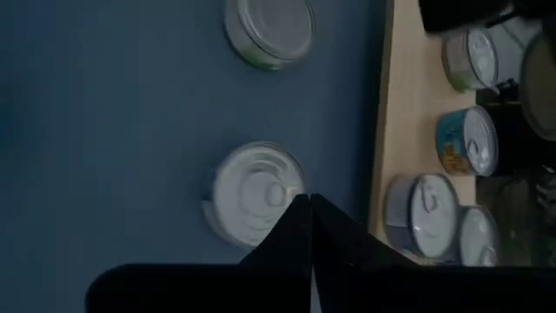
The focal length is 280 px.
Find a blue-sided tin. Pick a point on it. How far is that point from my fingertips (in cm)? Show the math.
Where the fingertips would meet: pixel (307, 206), depth ≈ 10.9 cm
Blue-sided tin: pixel (466, 131), depth ≈ 31.7 cm
Ahead = object depth - fingertip depth = 31.7 - 10.9 = 20.8 cm
Right of the fingertips ≈ 20.0 cm
Down from the fingertips ≈ -4.8 cm
Distance = √(ahead² + right² + down²) = √(20.8² + 20.0² + (-4.8)²) = 29.3 cm
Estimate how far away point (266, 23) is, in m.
0.240
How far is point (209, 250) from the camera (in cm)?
22.6
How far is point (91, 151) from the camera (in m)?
0.191
